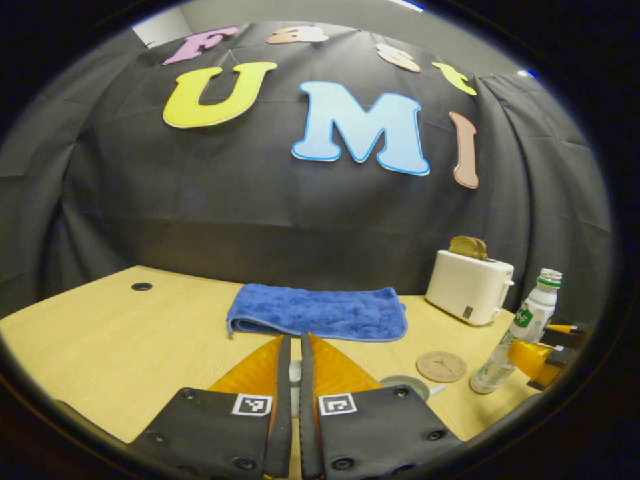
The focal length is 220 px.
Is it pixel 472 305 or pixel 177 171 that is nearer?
pixel 472 305

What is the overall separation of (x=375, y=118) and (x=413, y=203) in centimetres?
31.4

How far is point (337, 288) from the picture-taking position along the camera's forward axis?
62.0 cm

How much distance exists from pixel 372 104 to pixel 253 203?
0.514 meters

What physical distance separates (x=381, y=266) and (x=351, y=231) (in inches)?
5.87

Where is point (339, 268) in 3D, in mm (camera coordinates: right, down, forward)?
(57, 91, 609)

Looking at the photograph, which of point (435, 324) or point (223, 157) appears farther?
point (223, 157)

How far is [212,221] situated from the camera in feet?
1.832

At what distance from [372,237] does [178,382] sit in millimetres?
577

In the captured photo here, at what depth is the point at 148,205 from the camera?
0.495 meters

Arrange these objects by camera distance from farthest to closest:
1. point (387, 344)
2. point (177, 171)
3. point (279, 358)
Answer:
point (177, 171), point (387, 344), point (279, 358)

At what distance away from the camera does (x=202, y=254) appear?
575 millimetres

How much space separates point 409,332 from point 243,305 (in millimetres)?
359

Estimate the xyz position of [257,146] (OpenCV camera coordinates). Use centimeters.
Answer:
(-16.8, -30.1, 53.8)

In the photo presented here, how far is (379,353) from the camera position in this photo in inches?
12.65

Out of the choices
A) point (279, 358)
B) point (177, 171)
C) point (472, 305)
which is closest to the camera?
point (279, 358)

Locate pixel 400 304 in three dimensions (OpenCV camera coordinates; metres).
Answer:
(0.198, 0.173, 0.477)

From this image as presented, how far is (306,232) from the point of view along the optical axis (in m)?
0.586

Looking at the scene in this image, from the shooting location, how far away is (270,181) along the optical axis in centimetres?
55.8

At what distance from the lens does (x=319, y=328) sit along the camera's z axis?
1.259 ft

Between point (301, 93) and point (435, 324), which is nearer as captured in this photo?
point (435, 324)

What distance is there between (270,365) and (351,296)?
0.454m

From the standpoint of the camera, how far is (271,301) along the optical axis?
1.464 ft
